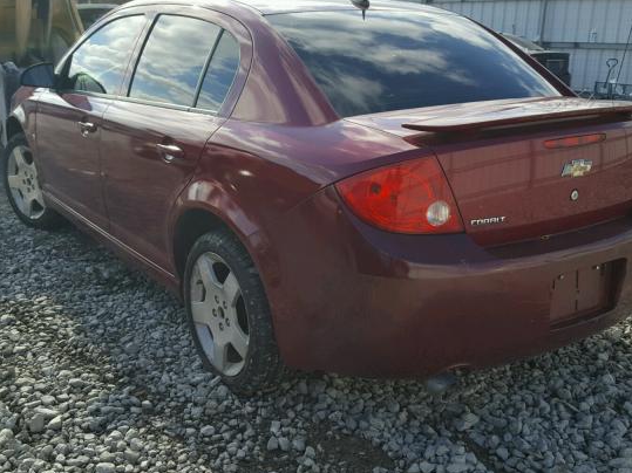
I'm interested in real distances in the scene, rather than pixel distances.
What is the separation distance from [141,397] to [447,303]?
146 cm

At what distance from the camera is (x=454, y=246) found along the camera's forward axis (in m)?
2.22

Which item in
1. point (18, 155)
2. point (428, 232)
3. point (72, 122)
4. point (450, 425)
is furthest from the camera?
point (18, 155)

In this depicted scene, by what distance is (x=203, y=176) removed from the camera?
110 inches

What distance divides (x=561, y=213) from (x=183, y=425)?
1652mm

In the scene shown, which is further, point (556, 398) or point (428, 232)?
point (556, 398)

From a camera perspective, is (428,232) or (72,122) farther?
(72,122)

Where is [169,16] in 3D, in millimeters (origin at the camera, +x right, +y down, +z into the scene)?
(-736, -1105, 3474)

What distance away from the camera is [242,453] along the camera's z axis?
254 cm

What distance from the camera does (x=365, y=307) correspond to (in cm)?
225

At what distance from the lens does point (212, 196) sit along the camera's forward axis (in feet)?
8.98

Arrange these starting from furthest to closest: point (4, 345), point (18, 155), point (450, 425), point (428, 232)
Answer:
1. point (18, 155)
2. point (4, 345)
3. point (450, 425)
4. point (428, 232)

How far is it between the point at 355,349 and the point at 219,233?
2.66 ft

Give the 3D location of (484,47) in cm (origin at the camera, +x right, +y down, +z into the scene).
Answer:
(80, -90, 325)

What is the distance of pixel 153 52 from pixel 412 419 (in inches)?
86.3

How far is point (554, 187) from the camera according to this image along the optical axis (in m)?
2.40

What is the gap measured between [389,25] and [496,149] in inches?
44.3

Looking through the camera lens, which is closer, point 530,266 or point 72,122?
point 530,266

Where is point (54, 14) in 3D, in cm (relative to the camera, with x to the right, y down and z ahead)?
(-321, -273, 853)

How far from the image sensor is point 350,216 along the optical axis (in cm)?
221

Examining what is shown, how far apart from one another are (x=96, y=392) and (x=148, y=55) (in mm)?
1687

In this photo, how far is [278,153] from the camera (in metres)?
2.46

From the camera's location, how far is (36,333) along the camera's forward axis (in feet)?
11.5
